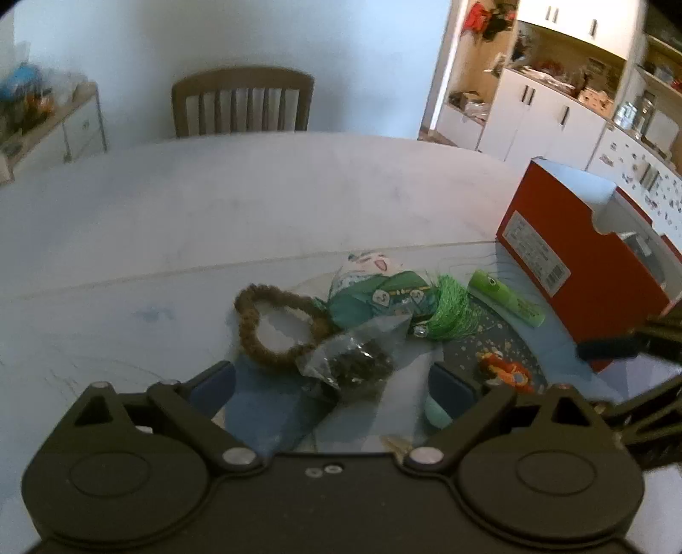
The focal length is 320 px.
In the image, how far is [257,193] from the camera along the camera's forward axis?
33.7 centimetres

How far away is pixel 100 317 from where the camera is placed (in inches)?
7.97

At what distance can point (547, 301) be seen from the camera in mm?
287

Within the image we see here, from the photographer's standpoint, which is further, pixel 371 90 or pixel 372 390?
pixel 371 90

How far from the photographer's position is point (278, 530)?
0.128 feet

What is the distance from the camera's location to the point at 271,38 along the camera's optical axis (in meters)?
0.805

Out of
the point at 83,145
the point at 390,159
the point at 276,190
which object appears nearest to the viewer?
the point at 276,190

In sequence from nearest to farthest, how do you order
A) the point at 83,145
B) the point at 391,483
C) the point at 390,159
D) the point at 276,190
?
1. the point at 391,483
2. the point at 276,190
3. the point at 390,159
4. the point at 83,145

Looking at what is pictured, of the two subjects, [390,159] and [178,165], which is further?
[390,159]

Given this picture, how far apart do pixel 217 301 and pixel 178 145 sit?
0.328m

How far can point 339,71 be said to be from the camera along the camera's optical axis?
97.5cm

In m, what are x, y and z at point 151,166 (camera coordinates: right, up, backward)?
(-0.251, 0.171, -0.359)

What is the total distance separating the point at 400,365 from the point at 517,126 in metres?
2.473

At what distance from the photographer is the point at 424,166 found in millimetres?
453

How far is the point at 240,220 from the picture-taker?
301 millimetres

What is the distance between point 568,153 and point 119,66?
95.01 inches

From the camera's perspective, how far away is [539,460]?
1.93 inches

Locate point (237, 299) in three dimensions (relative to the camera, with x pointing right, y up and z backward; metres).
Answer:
(-0.071, -0.006, -0.223)

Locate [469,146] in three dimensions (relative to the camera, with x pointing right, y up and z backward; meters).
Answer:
(1.185, 1.291, -2.437)

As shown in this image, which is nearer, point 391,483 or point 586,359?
point 391,483

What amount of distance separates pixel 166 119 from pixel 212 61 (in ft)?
0.873

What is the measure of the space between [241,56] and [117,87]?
17.70 inches

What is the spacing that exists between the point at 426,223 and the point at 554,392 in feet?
0.943
